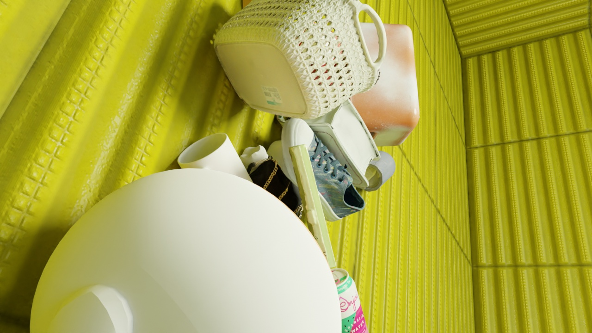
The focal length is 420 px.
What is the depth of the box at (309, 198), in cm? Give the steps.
Edges: (299, 145), (331, 268)
Actual size ≈ 17.9 cm
Apparent size = sqrt((331 - 299)^2 + (268 - 145)^2) = 127 px
Distance = focal length * actual size / apparent size = 420 * 17.9 / 127 = 59.2 cm
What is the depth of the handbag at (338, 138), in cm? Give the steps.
Edges: (319, 116), (372, 184)
Actual size ≈ 16.8 cm
Apparent size = sqrt((372 - 319)^2 + (184 - 116)^2) = 86 px
Distance = focal length * actual size / apparent size = 420 * 16.8 / 86 = 82.0 cm
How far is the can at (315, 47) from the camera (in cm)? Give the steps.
Edges: (315, 20), (315, 72)
Actual size ≈ 10.9 cm
Apparent size = 72 - 20 = 52 px
Distance = focal length * actual size / apparent size = 420 * 10.9 / 52 = 88.0 cm
